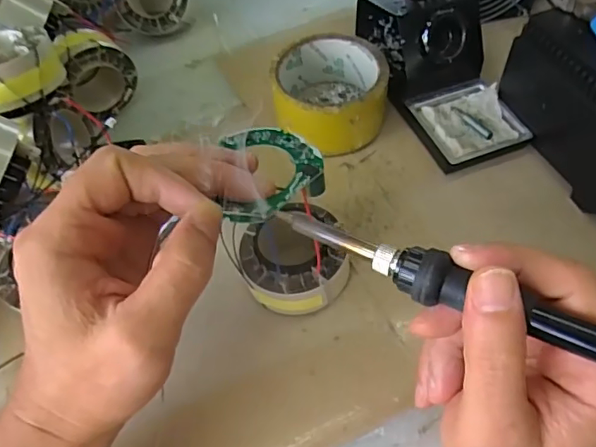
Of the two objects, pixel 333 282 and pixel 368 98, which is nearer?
pixel 333 282

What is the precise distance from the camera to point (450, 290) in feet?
0.672

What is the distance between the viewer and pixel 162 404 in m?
0.300

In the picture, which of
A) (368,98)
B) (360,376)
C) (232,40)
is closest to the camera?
(360,376)

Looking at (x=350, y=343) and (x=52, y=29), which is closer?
(x=350, y=343)

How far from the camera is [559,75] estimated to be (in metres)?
0.335

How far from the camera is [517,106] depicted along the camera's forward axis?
386 millimetres

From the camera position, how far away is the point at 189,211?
0.230m

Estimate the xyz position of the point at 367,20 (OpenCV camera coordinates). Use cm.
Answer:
(6.0, -17.3, 45.3)

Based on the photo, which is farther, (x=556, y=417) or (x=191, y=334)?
(x=191, y=334)

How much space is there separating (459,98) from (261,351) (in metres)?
0.240

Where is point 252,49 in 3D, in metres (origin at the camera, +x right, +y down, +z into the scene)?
(-0.041, -0.157, 0.484)

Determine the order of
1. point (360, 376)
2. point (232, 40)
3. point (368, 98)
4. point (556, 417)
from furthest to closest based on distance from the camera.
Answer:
point (232, 40) → point (368, 98) → point (360, 376) → point (556, 417)

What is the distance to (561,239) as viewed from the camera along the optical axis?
0.344 m

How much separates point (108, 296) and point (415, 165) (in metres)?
0.249

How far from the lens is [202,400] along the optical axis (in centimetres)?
30.5

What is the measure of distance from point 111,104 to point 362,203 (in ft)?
0.705

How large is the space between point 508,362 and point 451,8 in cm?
28.1

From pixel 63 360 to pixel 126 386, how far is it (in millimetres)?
27

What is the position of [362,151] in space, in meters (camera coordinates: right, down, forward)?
(0.049, -0.054, 0.403)

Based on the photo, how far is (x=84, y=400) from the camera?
0.214 metres

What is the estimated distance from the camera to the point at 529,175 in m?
0.376

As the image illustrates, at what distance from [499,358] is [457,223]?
189mm
